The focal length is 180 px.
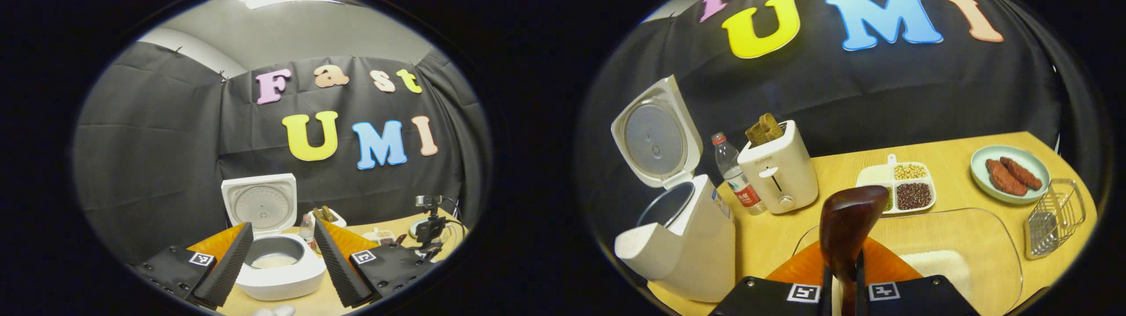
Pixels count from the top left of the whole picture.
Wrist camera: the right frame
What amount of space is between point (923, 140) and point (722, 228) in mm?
618

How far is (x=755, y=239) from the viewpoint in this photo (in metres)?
0.311

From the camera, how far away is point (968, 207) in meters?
0.248

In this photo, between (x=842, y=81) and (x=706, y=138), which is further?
(x=706, y=138)

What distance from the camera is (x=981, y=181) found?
0.259 meters

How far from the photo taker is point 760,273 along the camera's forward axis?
0.228 metres

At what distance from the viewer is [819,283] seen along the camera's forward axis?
0.236 ft

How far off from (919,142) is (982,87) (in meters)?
0.331

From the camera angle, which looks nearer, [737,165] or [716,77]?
[737,165]

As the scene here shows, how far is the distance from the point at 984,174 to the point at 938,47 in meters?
0.447

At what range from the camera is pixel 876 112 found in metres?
0.535

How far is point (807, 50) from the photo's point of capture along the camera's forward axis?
0.452 m

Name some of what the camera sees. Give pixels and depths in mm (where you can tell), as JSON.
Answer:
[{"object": "white toaster", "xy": [780, 173], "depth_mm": 318}, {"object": "wooden table", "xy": [841, 173], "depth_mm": 455}, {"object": "wire chopstick holder", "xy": [1052, 217]}, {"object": "dark wooden spoon", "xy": [850, 219], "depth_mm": 70}, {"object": "cooker", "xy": [679, 247]}, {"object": "water bottle", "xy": [731, 173]}]

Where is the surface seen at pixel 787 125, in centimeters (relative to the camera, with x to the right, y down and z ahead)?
(-13.4, -8.7, 40.7)

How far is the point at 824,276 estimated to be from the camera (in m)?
0.078

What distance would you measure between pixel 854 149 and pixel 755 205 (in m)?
0.373

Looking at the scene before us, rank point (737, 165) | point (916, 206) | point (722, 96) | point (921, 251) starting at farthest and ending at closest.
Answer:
1. point (722, 96)
2. point (737, 165)
3. point (916, 206)
4. point (921, 251)

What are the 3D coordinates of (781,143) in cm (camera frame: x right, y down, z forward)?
(-11.4, -3.0, 30.9)
